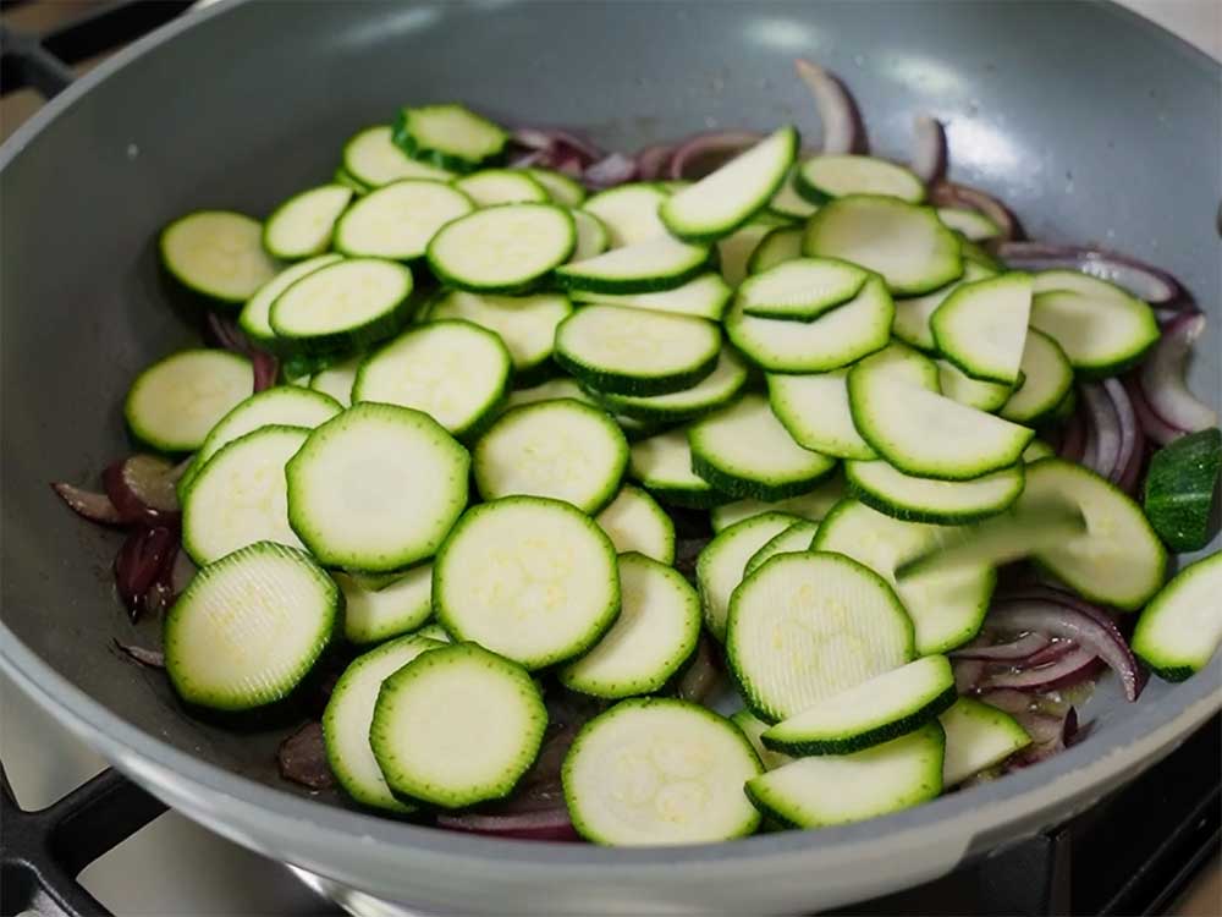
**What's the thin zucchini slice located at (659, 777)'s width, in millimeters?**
44mm wide.

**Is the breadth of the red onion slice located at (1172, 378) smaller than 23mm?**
yes

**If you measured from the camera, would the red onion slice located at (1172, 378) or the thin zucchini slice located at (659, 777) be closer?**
The thin zucchini slice is the nearer one.

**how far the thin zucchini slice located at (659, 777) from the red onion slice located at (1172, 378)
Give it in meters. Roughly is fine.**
About 0.20m apart.

